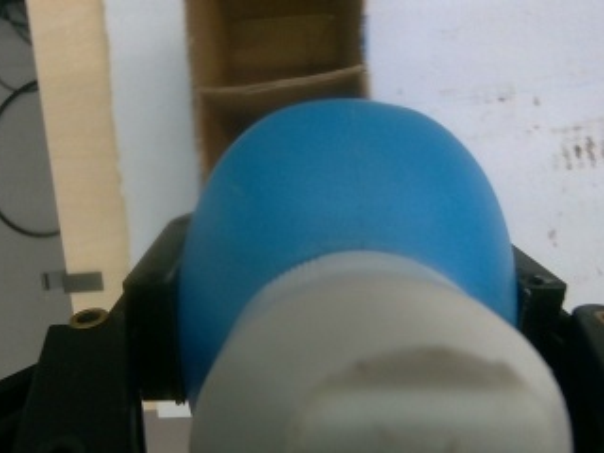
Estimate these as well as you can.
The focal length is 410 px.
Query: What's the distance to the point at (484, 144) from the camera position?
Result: ~39.2 cm.
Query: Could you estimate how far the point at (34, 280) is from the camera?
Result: ~109.8 cm.
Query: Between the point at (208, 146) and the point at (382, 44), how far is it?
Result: ~22.5 cm.
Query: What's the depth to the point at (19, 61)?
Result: ~103.4 cm.
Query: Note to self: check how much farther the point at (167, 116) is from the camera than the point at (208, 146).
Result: ~15.4 cm.
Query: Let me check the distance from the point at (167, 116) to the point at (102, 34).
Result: ~10.7 cm.
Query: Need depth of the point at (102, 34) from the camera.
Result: ~40.1 cm.
